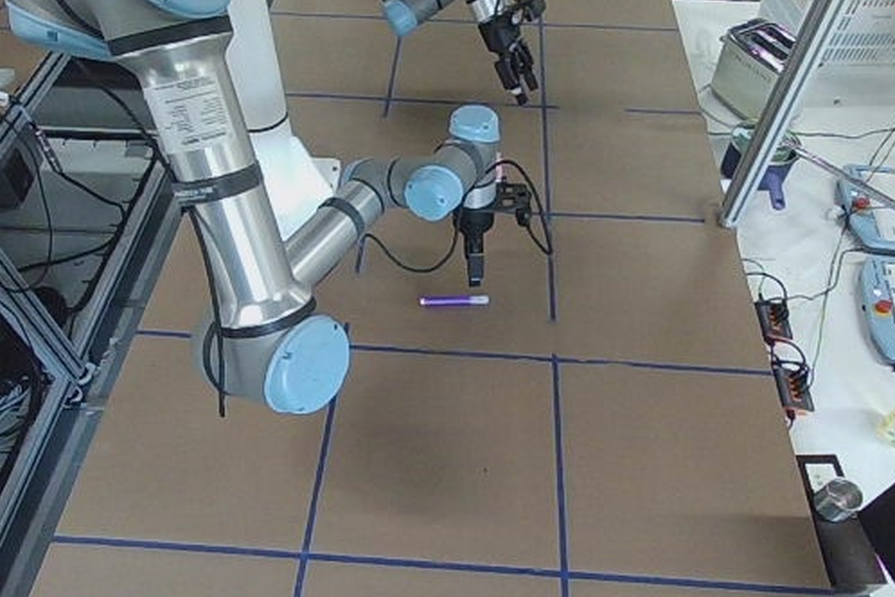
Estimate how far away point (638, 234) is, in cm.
143.1
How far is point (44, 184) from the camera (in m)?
2.64
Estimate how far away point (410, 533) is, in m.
1.04
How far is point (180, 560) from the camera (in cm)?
102.0
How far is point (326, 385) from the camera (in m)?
0.78
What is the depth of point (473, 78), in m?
1.78
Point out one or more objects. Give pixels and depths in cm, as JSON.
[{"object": "purple highlighter pen", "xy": [482, 299], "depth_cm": 131.5}, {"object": "small metal cup", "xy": [840, 500], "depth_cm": 108.9}, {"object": "silver toaster", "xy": [752, 56], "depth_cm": 174.4}, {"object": "aluminium frame post", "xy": [806, 72], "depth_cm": 113.6}, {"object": "orange power strip", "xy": [775, 319], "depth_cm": 137.9}, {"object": "blue saucepan with lid", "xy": [789, 148], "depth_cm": 163.1}]
